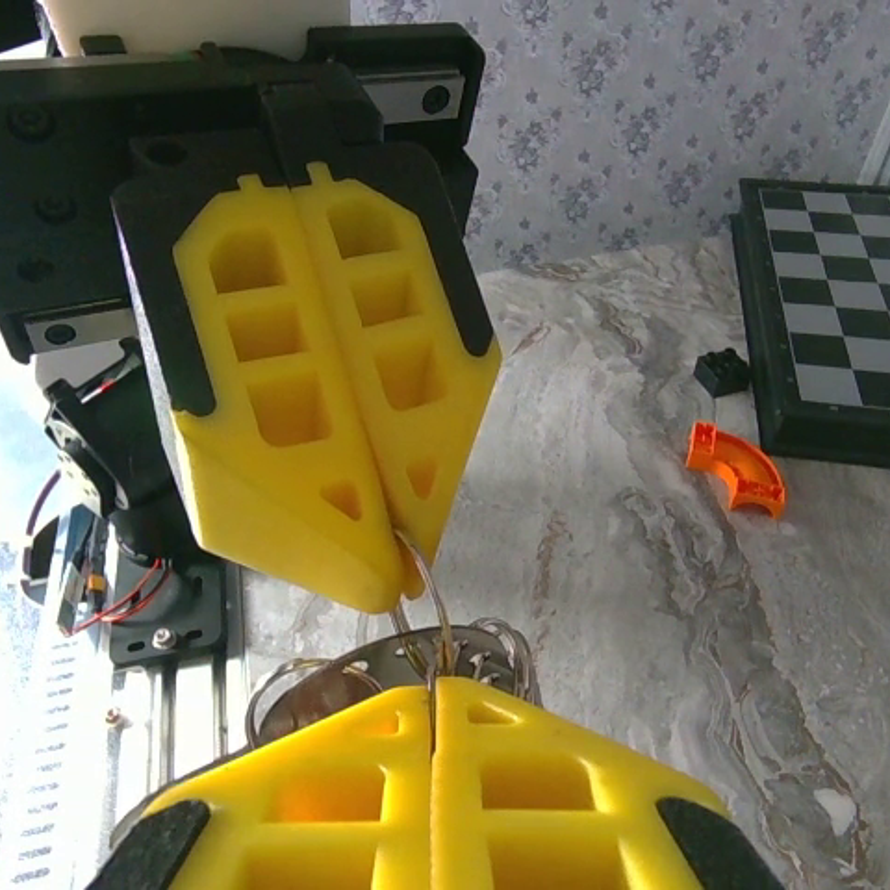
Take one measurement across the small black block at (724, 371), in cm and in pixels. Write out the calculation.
True size ≈ 4.0 cm
Opposite edges: (697, 379), (747, 366)
Size in the image = √((747 − 697)² + (379 − 366)²) = 52 px
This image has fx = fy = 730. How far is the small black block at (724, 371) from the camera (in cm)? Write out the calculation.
Distance from the camera = focal length × true size ÷ size in the image = 730 × 4.0 ÷ 52 = 56.2 cm
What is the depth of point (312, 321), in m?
0.106
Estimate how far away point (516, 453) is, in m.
0.546
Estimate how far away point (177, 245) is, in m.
0.103
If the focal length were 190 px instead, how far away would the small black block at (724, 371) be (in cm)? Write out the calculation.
Distance from the camera = focal length × true size ÷ size in the image = 190 × 4.0 ÷ 52 = 14.6 cm
